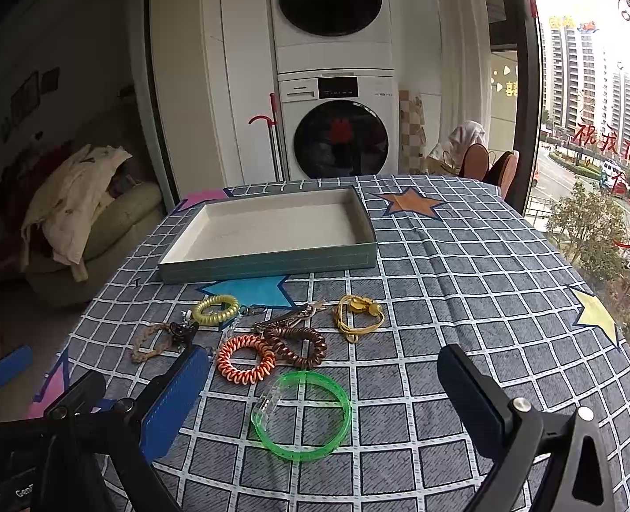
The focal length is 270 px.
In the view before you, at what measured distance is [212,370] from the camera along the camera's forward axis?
22.2 cm

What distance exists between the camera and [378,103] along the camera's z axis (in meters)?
1.196

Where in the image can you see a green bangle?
(302, 414)

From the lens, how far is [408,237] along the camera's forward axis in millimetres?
383

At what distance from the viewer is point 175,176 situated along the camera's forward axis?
112.6 centimetres

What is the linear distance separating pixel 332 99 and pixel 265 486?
141.5cm

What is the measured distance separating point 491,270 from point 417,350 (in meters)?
0.175

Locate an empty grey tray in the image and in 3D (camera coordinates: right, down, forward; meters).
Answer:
(266, 266), at (-0.058, 0.012, 0.323)

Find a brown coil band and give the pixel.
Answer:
(302, 347)

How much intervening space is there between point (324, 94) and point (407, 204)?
996 mm

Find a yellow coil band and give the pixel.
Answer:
[215,309]

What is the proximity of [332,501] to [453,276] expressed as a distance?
272mm

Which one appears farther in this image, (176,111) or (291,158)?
(291,158)

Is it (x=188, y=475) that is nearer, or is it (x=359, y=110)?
(x=188, y=475)

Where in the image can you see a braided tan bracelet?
(150, 341)

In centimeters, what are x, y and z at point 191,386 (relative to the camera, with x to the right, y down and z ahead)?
(-4.7, 4.9, 8.7)

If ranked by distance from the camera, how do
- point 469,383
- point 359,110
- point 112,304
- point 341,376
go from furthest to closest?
point 359,110 → point 112,304 → point 341,376 → point 469,383

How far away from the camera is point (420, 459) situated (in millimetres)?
140

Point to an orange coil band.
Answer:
(246, 358)

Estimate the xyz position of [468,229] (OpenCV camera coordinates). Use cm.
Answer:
(24.9, -4.6, 39.0)

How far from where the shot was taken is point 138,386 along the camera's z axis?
0.664 feet

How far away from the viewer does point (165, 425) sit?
63 millimetres

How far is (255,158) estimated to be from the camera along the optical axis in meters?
1.396
